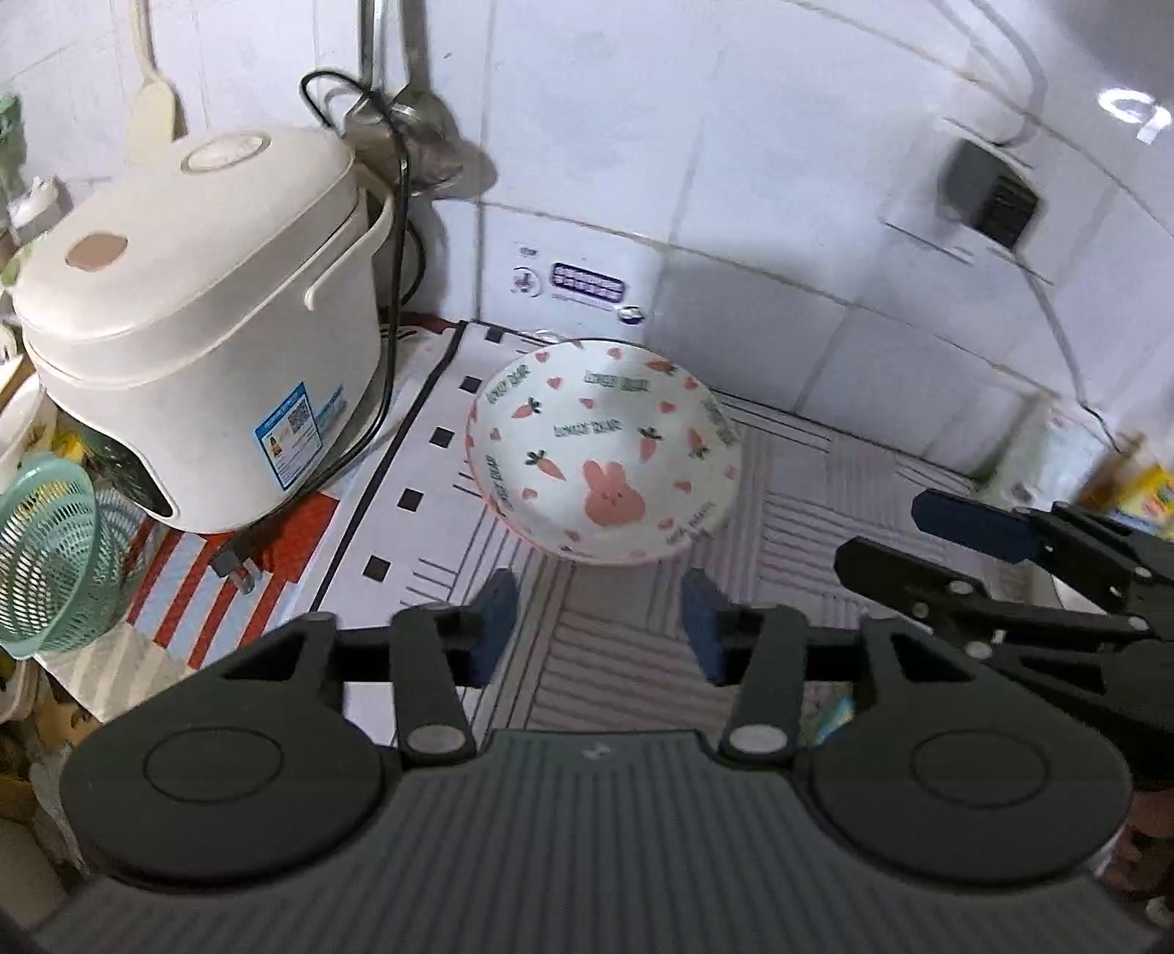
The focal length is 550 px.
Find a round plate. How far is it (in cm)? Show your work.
Pixel: (601, 452)
Edge pixels: (466, 443), (740, 461)
Size in pixels = sqrt((740 - 466)^2 + (461 - 443)^2) = 275 px
Real size ≈ 19.9 cm
Depth = focal length * real size / size in pixels = 550 * 19.9 / 275 = 39.8 cm
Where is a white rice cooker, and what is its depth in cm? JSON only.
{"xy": [197, 310], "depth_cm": 20.3}
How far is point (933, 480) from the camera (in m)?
0.457
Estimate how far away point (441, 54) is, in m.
0.301
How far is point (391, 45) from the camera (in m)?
0.288
